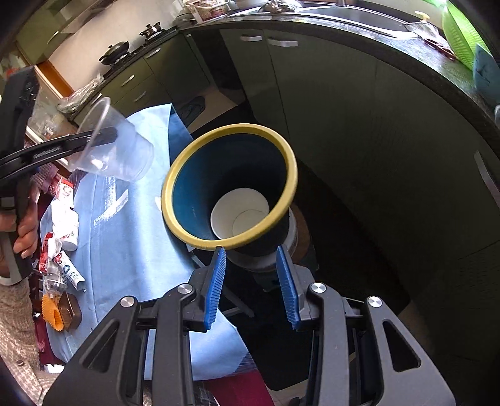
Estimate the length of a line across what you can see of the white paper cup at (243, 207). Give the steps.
Actual size ~ 13.1 cm
Edges: (211, 225), (264, 196)
Apparent size = sqrt((264 - 211)**2 + (225 - 196)**2) = 60 px
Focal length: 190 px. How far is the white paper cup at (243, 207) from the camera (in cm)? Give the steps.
Depth = focal length * actual size / apparent size = 190 * 13.1 / 60 = 41.5 cm
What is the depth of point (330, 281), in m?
0.690
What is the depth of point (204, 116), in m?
1.520
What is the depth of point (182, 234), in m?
0.265
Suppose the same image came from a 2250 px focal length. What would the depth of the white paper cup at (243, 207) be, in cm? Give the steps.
Depth = focal length * actual size / apparent size = 2250 * 13.1 / 60 = 491.2 cm
